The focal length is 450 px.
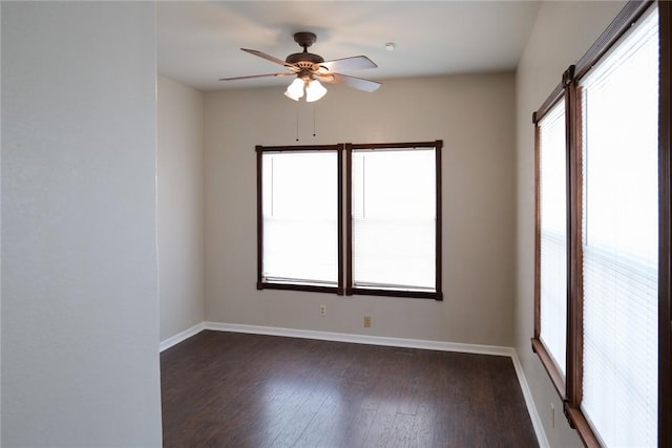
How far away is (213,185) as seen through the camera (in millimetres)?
5246

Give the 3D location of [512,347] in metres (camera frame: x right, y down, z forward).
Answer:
(1.74, 1.22, 4.39)

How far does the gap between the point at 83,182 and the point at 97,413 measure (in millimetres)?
504

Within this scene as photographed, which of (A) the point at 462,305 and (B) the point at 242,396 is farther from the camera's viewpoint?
(A) the point at 462,305

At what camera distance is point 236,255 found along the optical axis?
521cm

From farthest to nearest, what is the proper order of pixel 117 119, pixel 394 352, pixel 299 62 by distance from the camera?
pixel 394 352 → pixel 299 62 → pixel 117 119

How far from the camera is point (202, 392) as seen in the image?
3.53m

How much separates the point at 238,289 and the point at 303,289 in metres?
0.81

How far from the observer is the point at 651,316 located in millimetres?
1225

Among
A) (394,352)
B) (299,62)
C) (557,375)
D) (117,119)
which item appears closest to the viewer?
(117,119)

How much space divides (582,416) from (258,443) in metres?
1.86

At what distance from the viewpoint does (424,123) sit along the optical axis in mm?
4559

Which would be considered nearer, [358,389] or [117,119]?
[117,119]

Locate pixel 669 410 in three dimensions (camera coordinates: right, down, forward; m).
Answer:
(0.77, 0.43, 1.03)

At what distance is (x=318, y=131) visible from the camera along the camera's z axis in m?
4.87

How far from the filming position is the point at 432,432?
2.93m

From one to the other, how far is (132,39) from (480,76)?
3.99 m

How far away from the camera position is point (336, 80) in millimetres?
3484

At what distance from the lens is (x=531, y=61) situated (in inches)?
130

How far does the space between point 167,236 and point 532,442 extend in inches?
147

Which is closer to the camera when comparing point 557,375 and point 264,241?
point 557,375

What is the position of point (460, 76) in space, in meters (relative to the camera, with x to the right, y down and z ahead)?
(1.25, -1.48, 4.47)

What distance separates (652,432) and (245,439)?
7.57 feet
